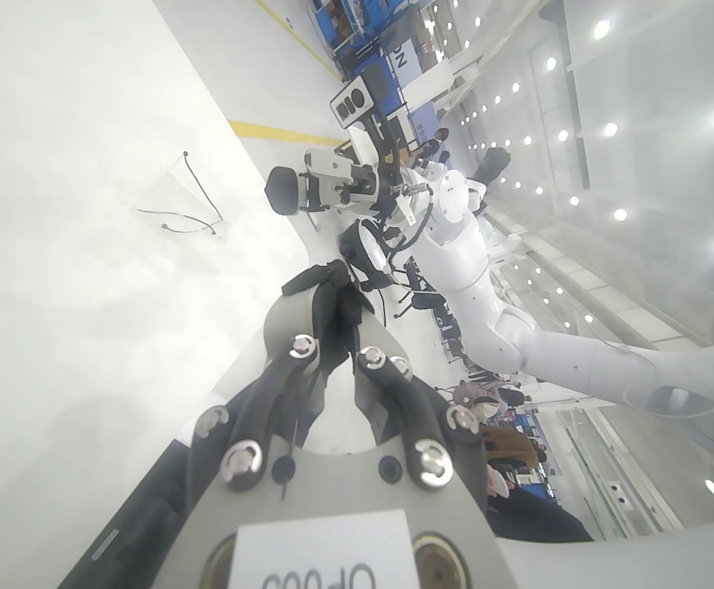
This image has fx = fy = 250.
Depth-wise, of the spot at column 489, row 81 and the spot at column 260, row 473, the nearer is the spot at column 260, row 473.
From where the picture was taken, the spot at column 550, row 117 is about 467.8 cm away.
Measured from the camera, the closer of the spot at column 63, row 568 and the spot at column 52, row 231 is the spot at column 63, row 568.
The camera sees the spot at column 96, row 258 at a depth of 23.5 cm.
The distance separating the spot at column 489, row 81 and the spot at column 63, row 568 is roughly 800.1 cm.
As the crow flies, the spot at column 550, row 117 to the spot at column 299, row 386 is 689.2 cm.
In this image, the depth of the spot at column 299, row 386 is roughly 8.4 cm.
